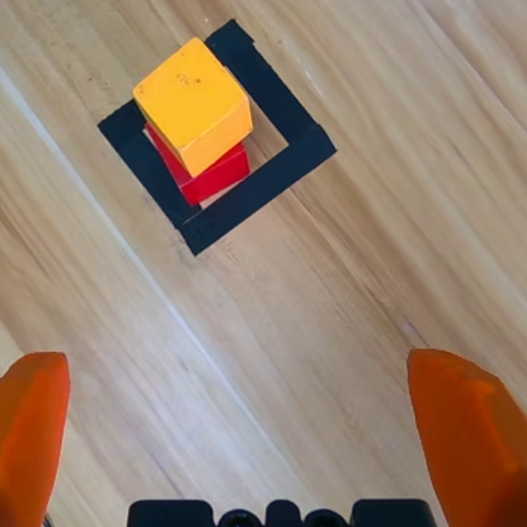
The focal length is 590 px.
The breadth of the yellow cube located at (194, 103) is about 4.2 cm.
Between the yellow cube located at (194, 103) and the red cube located at (231, 168), the one that comes first in depth is the yellow cube.
